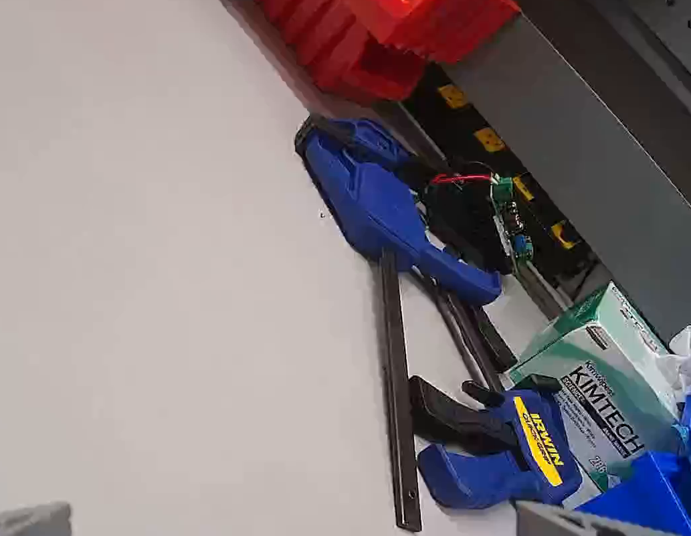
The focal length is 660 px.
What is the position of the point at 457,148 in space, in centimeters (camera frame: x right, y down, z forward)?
(11.5, -12.4, 68.2)

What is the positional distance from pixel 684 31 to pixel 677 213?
0.492 ft

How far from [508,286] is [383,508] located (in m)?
0.346

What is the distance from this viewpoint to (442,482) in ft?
1.016

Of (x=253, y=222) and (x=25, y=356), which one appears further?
(x=253, y=222)

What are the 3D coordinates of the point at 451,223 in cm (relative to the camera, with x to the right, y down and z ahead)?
(8.5, -3.7, 52.4)

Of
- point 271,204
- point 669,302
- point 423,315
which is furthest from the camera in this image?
point 669,302

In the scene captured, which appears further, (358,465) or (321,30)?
(321,30)

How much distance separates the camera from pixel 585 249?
23.42 inches

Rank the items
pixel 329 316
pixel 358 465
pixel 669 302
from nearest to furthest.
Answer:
pixel 358 465 → pixel 329 316 → pixel 669 302

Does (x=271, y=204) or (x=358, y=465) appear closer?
(x=358, y=465)

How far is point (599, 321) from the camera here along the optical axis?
0.438 m

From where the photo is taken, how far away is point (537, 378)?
0.443m

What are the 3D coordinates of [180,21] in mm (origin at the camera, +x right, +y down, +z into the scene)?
(-119, -183, 476)

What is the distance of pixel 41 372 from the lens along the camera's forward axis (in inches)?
8.24

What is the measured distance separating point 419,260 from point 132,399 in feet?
0.808

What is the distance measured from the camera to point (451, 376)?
1.323 ft

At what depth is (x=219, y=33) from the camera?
0.512 meters

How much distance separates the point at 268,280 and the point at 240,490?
0.420 feet

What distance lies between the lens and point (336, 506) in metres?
0.264

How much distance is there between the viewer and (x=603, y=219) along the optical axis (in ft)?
1.796

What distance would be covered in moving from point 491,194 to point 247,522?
373 millimetres

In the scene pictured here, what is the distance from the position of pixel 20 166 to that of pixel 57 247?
0.145ft
